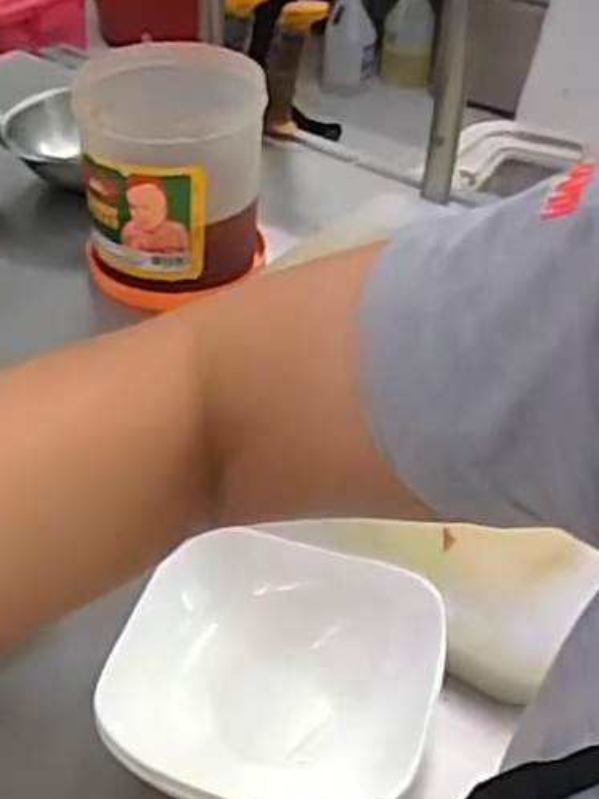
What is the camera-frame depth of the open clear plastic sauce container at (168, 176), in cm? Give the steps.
Edges: (168, 41), (168, 308)
Real span across the view ≈ 20.3 cm
Span in pixels = 308 - 41 = 267 px
Focal length ≈ 1000 px
Depth = focal length · real span / span in pixels = 1000 · 20.3 / 267 = 76.0 cm
